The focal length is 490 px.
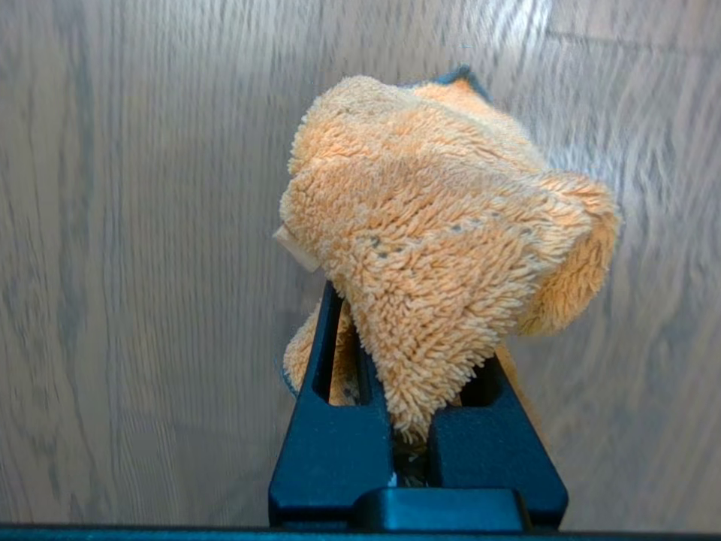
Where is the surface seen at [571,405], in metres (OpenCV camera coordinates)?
(0.132, 0.085, 0.308)

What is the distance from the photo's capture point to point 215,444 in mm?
354

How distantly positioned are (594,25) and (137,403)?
37.9 cm

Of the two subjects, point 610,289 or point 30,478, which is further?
point 30,478

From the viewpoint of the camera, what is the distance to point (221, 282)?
324 mm

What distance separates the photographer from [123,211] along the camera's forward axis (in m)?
0.323

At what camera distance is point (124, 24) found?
0.969ft

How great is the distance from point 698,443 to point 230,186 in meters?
0.331

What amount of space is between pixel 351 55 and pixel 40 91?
20.5 cm

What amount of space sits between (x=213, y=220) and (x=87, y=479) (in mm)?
239

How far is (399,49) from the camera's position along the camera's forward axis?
0.906 feet

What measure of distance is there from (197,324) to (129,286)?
5.4 cm

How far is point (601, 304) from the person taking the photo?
29.2 cm

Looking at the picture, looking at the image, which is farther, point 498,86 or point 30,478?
point 30,478

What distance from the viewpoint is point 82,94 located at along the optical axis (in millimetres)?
309

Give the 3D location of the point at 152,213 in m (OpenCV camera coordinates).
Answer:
(-0.139, -0.038, 0.321)

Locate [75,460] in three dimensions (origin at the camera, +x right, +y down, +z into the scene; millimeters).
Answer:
(-224, 149, 376)

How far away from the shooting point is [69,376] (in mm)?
358

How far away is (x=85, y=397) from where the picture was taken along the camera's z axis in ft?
1.183

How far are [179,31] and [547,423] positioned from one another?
0.333m

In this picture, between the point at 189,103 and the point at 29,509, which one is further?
the point at 29,509
